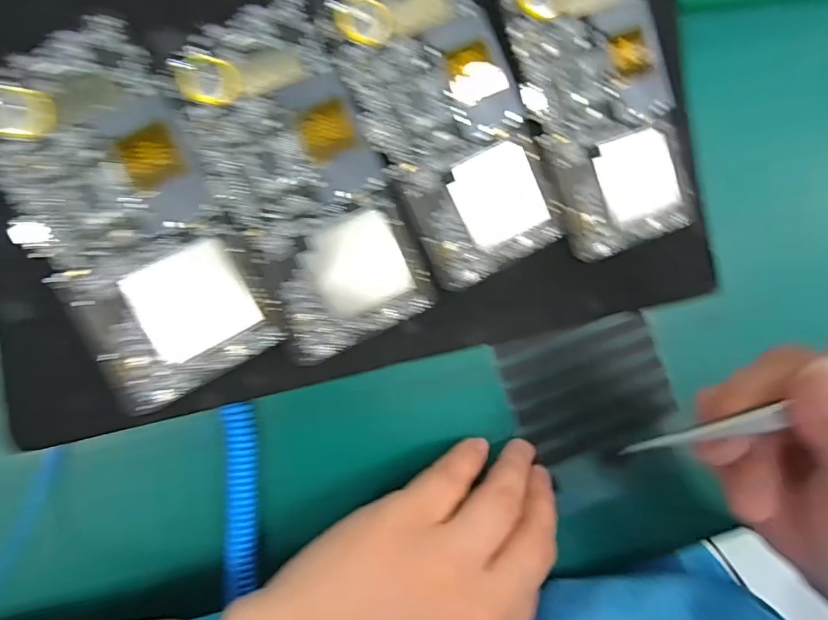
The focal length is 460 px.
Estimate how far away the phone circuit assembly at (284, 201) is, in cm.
20.1
